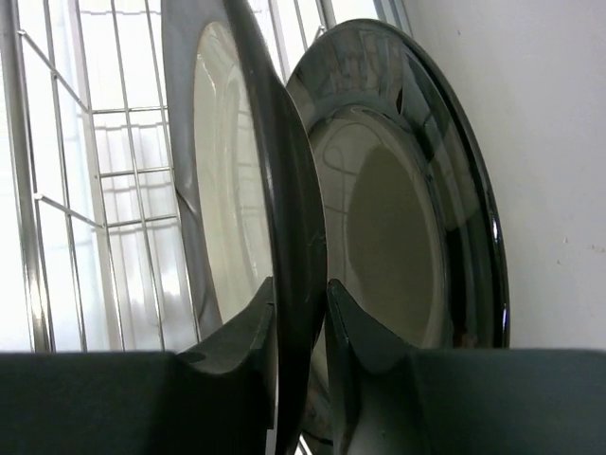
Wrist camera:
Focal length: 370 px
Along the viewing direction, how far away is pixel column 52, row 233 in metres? about 0.297 meters
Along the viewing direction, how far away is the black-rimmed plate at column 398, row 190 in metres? about 0.144 meters
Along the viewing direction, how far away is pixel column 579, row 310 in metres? about 0.321 meters
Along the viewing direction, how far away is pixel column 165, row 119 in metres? about 0.321 meters
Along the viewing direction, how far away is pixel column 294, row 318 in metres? about 0.098 meters
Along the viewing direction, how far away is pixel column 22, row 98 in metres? about 0.184 meters
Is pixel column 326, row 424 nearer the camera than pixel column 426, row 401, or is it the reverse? pixel column 426, row 401
